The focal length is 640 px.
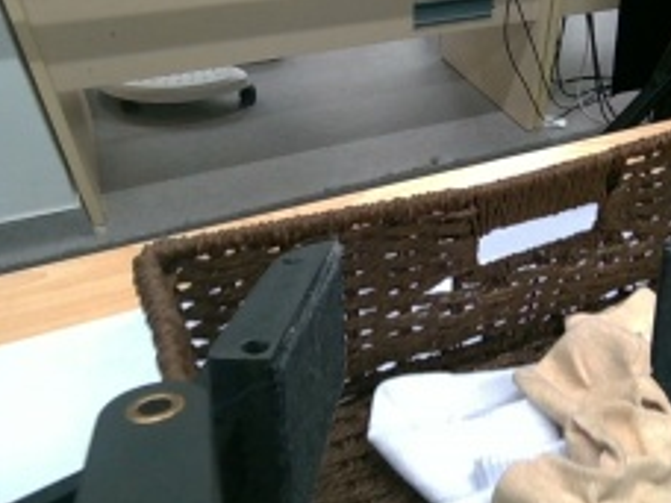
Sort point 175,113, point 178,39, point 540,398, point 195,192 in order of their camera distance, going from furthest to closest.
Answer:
point 175,113 > point 195,192 > point 178,39 > point 540,398

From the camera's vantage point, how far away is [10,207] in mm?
1482

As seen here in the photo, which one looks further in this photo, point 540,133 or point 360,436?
point 540,133

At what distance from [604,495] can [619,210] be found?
0.162m

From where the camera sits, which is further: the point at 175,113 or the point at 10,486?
the point at 175,113

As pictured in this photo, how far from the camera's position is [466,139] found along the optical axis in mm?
1787

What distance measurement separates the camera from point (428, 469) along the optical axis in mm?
279

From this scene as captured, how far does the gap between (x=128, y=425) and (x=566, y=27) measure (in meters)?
1.912

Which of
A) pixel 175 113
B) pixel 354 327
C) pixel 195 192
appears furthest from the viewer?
pixel 175 113

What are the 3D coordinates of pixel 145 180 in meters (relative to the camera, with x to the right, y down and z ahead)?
(-0.474, -0.180, 1.721)

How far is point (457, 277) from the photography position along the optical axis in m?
0.320

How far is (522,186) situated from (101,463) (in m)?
0.271

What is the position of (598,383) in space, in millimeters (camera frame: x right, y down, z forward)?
(129, 65, 299)

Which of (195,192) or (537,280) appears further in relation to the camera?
(195,192)

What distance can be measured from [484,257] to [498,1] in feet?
4.614

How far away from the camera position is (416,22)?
1520 mm

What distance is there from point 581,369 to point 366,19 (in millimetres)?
1319

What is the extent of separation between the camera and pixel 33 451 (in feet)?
1.124

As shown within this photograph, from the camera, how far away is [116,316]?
16.33 inches

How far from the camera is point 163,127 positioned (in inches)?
76.45

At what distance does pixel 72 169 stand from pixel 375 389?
1.295m

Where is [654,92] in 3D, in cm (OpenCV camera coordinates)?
(70.7, -35.4, 132.8)

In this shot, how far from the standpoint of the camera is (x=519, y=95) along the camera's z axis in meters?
1.789
